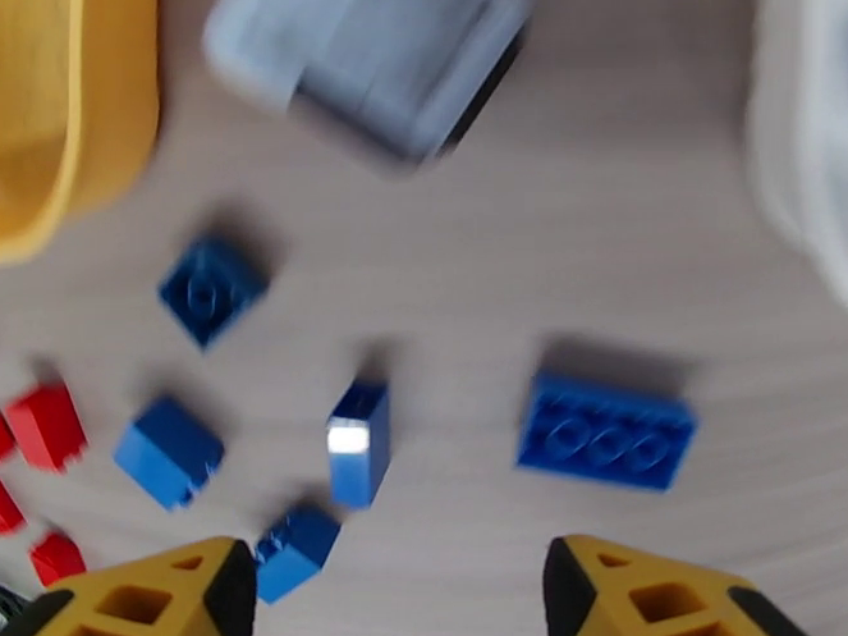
Pulling the blue lego at pixel (168, 452) toward the side edge of the photo it's farthest from: left or right?
right
Pushing the blue lego at pixel (168, 452) away from the small blue brick at pixel (360, 420): left or right, camera view?
left
